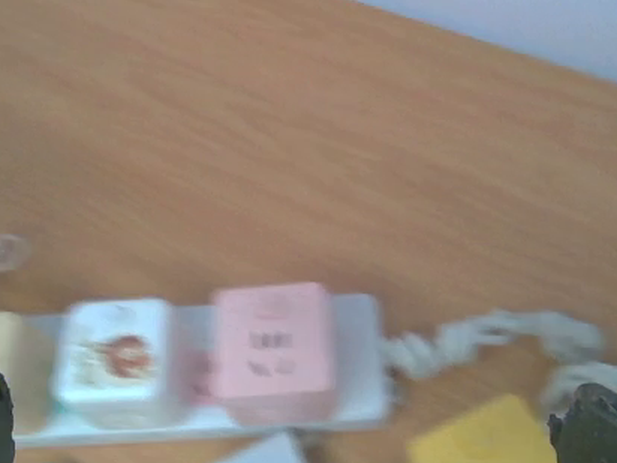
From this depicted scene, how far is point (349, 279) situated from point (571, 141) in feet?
0.694

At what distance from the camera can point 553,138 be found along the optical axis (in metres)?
0.470

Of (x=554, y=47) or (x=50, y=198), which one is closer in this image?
(x=50, y=198)

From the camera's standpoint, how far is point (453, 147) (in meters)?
0.471

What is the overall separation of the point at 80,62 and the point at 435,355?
1.403ft

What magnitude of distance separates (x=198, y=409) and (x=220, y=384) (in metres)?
0.063

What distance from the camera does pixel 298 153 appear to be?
478 mm

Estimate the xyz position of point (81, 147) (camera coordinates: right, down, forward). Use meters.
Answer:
(-0.196, -0.072, 0.497)

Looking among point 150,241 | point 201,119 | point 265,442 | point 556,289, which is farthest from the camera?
point 201,119

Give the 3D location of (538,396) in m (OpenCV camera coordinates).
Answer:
(0.139, 0.100, 0.368)

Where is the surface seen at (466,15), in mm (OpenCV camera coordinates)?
(141, -193, 524)

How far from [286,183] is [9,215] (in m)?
0.226

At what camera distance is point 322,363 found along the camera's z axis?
0.296 metres

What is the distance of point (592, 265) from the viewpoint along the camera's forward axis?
0.412 meters

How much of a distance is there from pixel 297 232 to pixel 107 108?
0.221 meters

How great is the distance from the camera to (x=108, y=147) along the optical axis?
0.495 meters

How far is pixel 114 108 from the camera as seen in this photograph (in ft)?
1.700

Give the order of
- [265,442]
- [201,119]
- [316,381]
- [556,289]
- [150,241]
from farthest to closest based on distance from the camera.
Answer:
[201,119], [150,241], [556,289], [265,442], [316,381]

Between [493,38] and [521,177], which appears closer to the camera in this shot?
[521,177]

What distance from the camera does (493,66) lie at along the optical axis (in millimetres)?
514

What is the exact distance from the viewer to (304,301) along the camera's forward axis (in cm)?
31.3

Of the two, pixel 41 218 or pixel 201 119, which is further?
pixel 201 119

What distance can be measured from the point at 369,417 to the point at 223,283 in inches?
5.57
